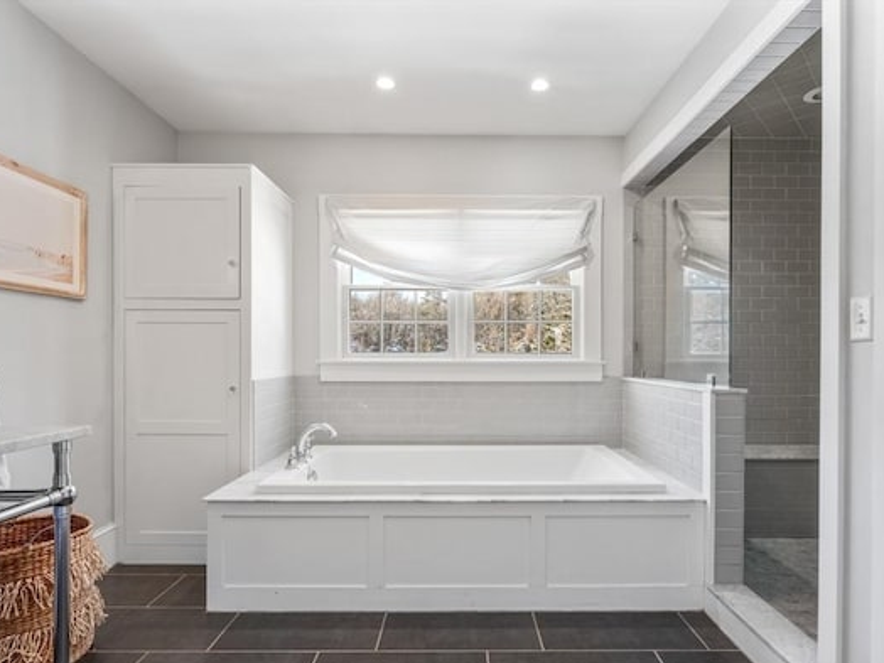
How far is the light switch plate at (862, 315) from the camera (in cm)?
155.3
